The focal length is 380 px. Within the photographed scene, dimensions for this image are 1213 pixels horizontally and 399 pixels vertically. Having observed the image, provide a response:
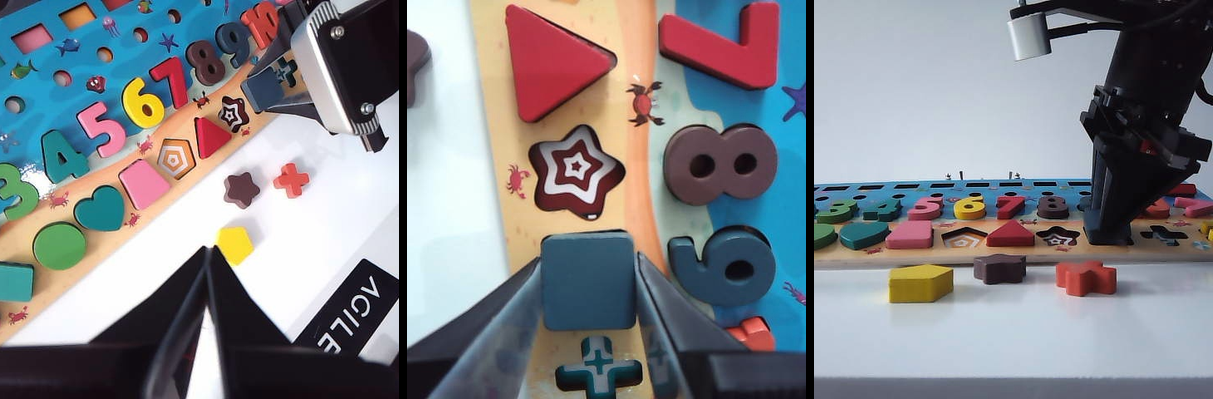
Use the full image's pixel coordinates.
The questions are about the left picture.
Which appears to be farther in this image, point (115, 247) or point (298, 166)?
point (298, 166)

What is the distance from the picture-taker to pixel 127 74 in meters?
0.29

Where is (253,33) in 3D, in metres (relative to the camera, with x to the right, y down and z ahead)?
(0.050, -0.154, 0.349)

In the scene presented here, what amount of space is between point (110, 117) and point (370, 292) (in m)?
0.31

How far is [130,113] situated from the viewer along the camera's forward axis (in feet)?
0.93

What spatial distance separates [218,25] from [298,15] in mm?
103

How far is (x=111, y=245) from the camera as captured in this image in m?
0.28

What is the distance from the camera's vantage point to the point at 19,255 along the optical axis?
254 millimetres

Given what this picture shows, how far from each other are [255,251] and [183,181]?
87 millimetres

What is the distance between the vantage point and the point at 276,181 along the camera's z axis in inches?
13.22

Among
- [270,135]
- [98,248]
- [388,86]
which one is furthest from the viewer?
[270,135]

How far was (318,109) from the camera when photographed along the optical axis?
230 mm

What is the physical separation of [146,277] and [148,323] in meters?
0.22

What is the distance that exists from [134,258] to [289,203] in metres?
0.15

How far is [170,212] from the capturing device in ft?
0.99

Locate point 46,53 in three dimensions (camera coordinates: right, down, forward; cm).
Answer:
(-10.4, -9.9, 26.7)

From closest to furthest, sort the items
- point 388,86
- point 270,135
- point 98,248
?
point 388,86 → point 98,248 → point 270,135

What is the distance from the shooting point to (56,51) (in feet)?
0.89

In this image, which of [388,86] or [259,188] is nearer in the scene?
[388,86]

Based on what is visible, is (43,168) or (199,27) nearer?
(43,168)

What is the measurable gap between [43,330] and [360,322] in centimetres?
29.0

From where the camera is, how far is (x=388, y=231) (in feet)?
1.36

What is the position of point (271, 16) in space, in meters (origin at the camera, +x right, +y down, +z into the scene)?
(0.067, -0.170, 0.347)
